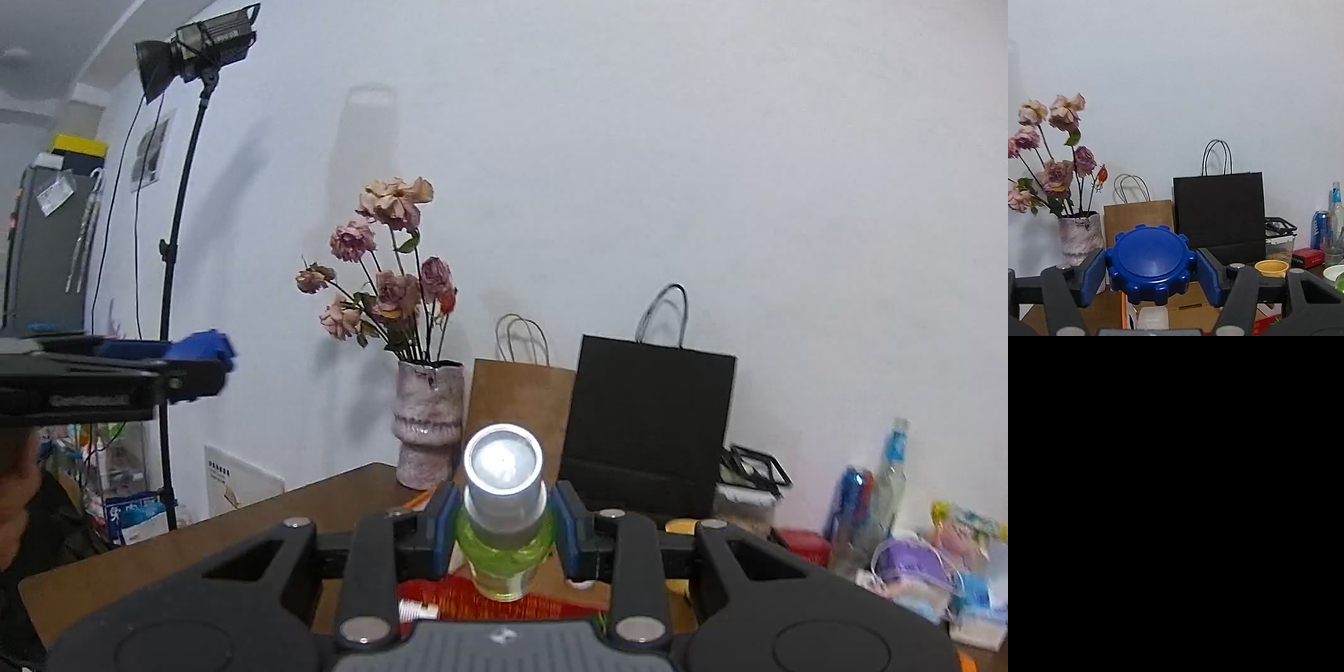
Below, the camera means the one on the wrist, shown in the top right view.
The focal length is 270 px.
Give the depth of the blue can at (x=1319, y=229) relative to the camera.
84.9 centimetres

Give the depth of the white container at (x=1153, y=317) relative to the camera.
51.5 centimetres

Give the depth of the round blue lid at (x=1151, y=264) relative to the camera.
13.7 centimetres

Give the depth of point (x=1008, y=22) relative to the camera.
79.8 centimetres

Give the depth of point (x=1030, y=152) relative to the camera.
79.5 centimetres

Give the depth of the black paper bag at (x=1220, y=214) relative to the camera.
75.0 centimetres

